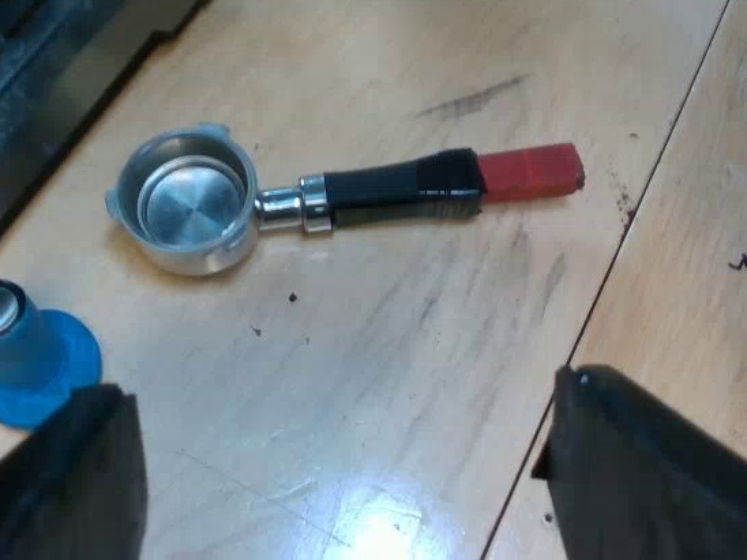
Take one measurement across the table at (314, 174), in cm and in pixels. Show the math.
Physical span ≈ 24.8 cm
Edges: (125, 90), (590, 298)
Span in the image = sqrt((590 - 125)^2 + (298 - 90)^2) = 509 px
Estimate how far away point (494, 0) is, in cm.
45.9
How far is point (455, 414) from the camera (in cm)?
34.7
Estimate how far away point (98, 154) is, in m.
0.40
